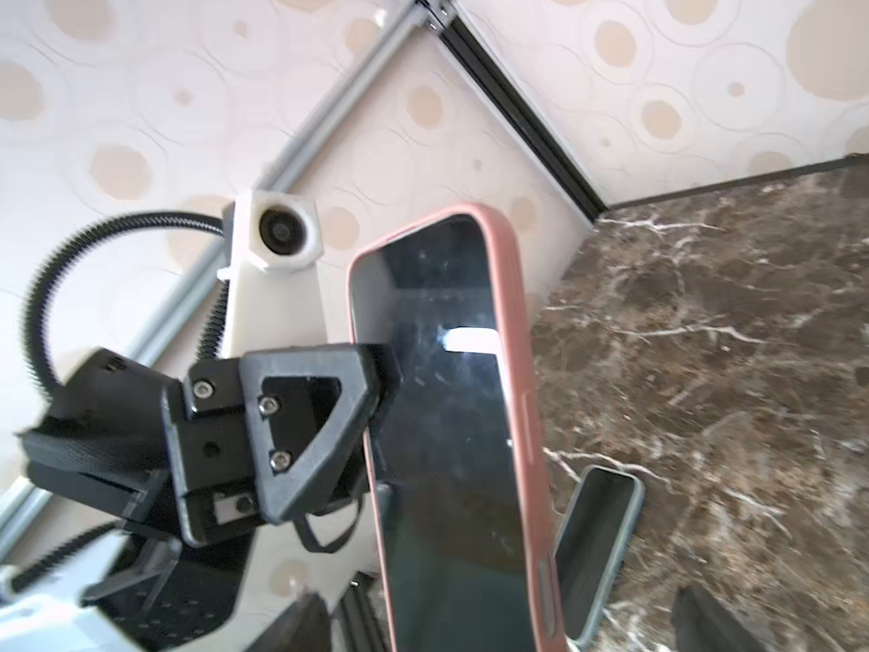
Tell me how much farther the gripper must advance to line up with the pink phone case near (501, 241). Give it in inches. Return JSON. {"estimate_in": 2.0}
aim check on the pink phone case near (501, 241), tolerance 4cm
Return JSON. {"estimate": false}
